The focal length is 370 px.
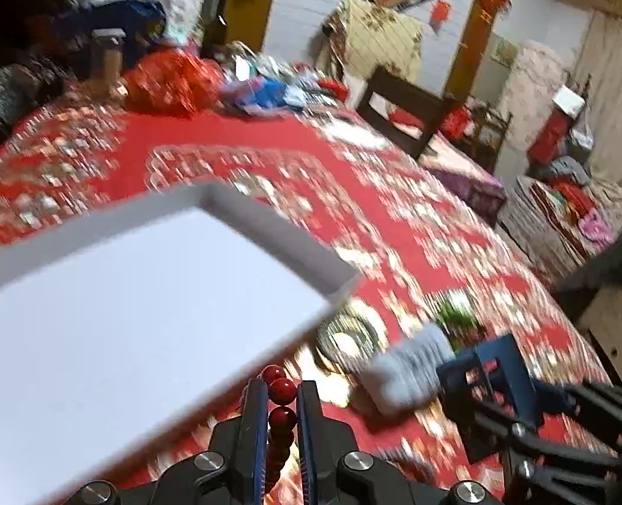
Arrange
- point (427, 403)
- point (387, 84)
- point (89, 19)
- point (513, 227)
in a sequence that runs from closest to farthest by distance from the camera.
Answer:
point (427, 403) < point (89, 19) < point (387, 84) < point (513, 227)

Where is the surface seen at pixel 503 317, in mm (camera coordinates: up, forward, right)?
(-71, 397, 236)

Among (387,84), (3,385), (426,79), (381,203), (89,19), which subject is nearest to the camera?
(3,385)

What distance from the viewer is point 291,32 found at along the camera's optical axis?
2.554 metres

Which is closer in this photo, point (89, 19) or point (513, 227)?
point (89, 19)

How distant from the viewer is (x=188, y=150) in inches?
21.32

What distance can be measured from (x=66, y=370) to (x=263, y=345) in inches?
5.90

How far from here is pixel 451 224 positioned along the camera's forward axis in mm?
569

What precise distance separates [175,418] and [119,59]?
0.825 metres

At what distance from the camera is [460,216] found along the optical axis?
60.9 cm

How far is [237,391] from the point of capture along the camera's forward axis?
0.224 metres

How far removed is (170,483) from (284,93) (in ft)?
2.840

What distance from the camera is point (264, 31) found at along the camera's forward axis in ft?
8.093

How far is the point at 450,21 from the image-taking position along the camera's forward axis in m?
2.773

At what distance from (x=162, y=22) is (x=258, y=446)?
3.343 ft

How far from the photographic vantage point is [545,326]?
16.24 inches

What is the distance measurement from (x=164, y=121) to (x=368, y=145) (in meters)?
0.436

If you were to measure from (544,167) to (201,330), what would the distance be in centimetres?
364.4

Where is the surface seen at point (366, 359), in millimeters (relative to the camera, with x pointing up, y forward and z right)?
(-85, 284, 46)

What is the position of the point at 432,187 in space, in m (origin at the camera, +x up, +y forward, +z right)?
(0.132, 0.689, 0.240)

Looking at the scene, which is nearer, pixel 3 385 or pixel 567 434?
pixel 3 385

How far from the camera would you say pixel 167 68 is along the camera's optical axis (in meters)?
0.671

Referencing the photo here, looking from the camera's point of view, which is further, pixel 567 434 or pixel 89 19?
pixel 89 19
